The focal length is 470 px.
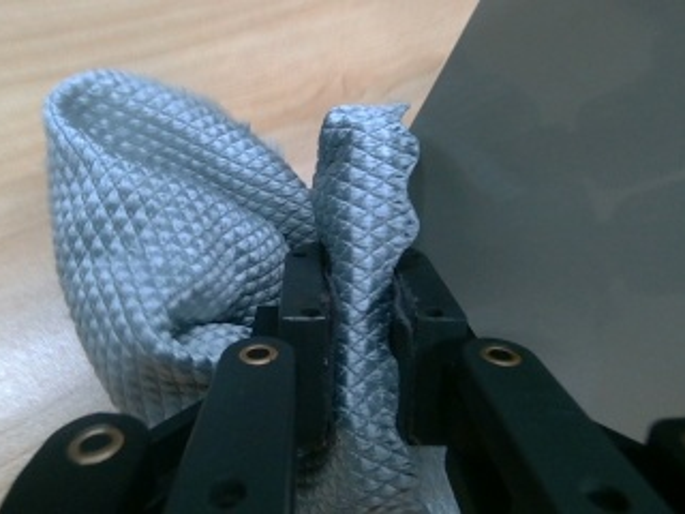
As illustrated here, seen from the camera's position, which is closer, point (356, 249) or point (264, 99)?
point (356, 249)

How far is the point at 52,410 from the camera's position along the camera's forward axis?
0.128 meters

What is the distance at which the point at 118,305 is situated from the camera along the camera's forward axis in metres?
0.087

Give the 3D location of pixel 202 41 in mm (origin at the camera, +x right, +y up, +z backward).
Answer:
(-64, 98, -206)

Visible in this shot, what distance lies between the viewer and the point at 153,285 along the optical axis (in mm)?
89

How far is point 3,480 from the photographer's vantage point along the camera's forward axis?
0.387ft

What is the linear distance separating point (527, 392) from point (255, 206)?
3.05 inches

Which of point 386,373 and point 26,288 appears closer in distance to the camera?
point 386,373

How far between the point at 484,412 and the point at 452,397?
0.014 meters

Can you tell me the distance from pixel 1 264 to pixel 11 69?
8.6 centimetres

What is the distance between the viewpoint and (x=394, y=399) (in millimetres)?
88

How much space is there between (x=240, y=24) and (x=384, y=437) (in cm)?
20.3

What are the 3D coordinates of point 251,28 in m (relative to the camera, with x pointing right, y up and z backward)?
(-0.043, 0.108, -0.217)

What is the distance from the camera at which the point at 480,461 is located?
0.224 feet

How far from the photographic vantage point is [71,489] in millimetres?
49

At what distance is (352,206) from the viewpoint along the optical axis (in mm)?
103

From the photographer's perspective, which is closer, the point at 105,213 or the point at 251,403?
the point at 251,403

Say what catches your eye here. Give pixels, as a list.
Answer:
- grey quilted cloth (174, 215)
